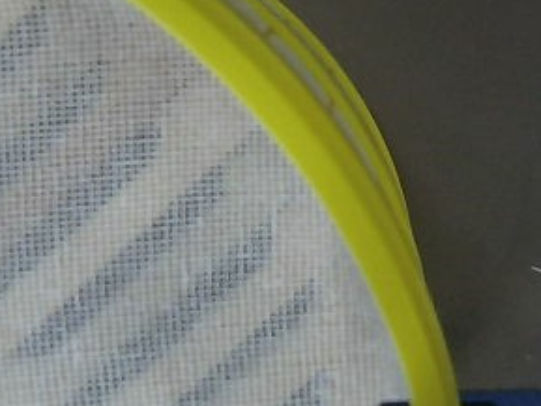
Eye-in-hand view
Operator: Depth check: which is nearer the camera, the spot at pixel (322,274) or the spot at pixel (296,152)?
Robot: The spot at pixel (296,152), I think.
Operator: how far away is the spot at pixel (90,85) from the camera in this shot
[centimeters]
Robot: Looks like 14.9 cm.
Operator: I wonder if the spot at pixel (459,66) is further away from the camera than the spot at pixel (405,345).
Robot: yes
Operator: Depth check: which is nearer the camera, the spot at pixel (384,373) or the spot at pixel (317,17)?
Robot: The spot at pixel (384,373) sits closer.
